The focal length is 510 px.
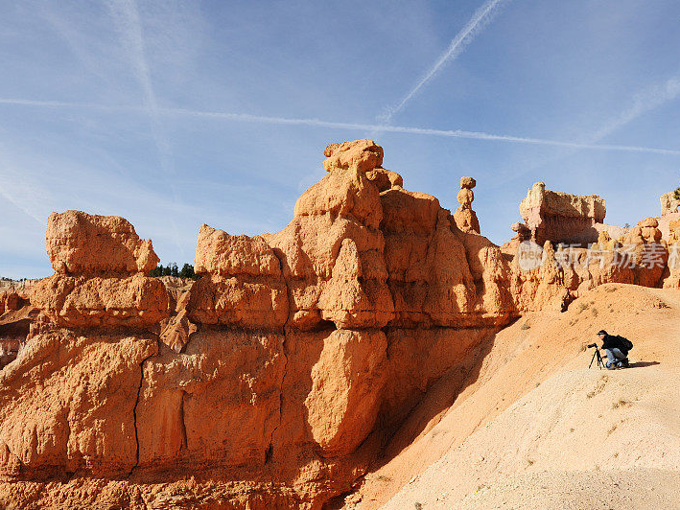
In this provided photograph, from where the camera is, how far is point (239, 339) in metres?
18.1

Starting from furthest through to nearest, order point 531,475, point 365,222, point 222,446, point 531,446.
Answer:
point 365,222
point 222,446
point 531,446
point 531,475

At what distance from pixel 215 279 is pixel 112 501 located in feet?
25.1

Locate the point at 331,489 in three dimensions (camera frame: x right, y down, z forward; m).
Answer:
(-0.31, 8.48, 18.57)

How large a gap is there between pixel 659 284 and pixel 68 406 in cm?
2368

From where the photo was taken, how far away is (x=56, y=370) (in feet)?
54.2

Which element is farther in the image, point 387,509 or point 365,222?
point 365,222

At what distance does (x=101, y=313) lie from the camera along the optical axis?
55.4ft

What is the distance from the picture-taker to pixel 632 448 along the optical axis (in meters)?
9.84

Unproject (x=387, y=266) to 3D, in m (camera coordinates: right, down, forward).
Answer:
(2.06, 0.47, 21.94)

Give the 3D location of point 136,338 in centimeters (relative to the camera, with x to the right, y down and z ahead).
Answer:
(-671, 277, 1705)

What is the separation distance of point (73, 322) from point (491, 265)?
15.9 m

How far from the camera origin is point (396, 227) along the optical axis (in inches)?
898

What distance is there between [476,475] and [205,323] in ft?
33.7

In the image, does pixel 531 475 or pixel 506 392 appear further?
pixel 506 392

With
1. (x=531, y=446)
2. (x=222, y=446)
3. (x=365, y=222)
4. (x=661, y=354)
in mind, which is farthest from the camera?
(x=365, y=222)

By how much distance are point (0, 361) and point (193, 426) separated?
85.7 feet

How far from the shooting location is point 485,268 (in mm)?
21633

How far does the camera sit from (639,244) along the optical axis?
21.9 m

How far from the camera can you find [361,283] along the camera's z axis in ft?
64.3

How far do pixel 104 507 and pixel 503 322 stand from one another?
15.8 m

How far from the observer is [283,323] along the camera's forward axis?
1917cm
